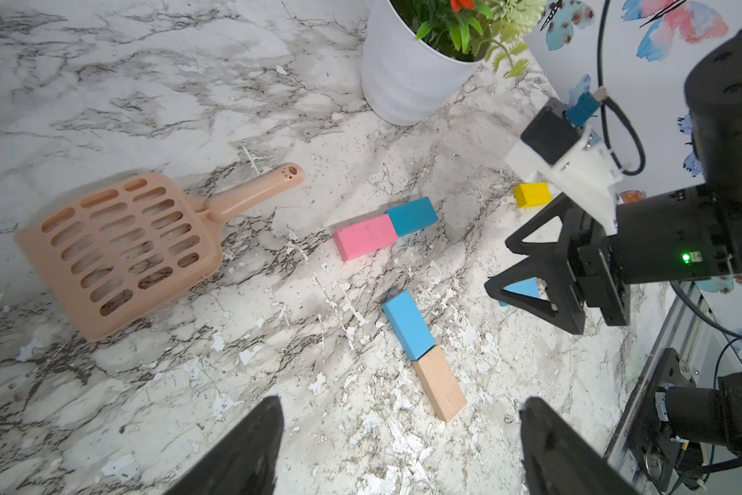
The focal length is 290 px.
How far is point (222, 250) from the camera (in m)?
0.244
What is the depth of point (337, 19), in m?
0.389
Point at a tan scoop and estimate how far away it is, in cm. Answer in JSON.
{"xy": [130, 246], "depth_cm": 20.5}
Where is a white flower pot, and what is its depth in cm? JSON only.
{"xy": [412, 77], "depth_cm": 29.7}
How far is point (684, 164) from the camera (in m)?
0.552
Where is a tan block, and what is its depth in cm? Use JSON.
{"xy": [432, 366], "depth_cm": 28.3}
